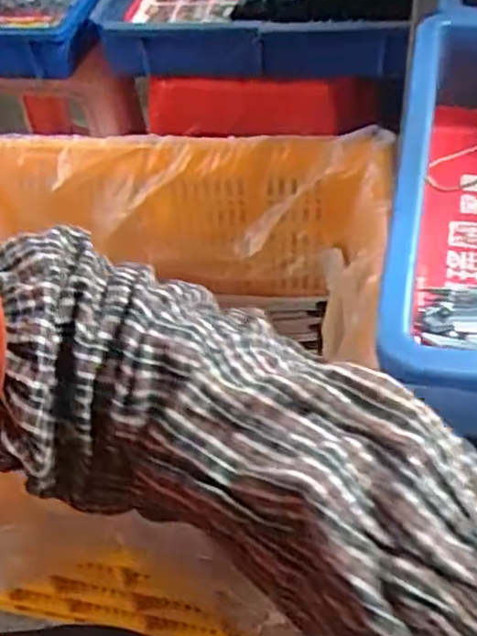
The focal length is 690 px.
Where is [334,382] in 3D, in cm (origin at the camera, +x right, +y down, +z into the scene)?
(3.6, 2.4, 25.7)

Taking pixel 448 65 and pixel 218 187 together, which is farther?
pixel 218 187

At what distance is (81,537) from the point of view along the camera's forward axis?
2.165 feet

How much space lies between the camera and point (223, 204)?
76.1cm

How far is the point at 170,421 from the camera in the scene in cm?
25.3

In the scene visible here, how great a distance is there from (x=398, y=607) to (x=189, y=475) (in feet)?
0.280

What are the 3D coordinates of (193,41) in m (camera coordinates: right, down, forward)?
(-0.055, -0.337, 0.857)

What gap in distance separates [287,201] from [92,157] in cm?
21.3

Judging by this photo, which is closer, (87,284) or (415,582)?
(415,582)

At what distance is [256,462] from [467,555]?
7.7 cm

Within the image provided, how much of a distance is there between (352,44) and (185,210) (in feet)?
0.939

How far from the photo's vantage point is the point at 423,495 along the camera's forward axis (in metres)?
0.215

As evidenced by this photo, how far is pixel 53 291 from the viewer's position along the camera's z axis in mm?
275

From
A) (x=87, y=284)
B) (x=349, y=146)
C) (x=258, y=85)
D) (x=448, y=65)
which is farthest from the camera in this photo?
(x=258, y=85)

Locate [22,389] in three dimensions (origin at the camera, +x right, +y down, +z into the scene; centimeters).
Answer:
(-8.3, 2.8, 26.4)

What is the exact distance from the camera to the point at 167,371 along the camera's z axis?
27.3cm

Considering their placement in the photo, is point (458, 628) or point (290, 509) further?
point (290, 509)

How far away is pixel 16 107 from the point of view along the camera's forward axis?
42.56 inches

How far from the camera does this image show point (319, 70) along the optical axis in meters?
0.871

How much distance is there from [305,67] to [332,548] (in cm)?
76.3

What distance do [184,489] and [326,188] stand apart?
53.6 cm

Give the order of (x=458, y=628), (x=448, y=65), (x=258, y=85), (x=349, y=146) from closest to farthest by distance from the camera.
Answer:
1. (x=458, y=628)
2. (x=448, y=65)
3. (x=349, y=146)
4. (x=258, y=85)

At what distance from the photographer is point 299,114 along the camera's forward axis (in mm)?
922
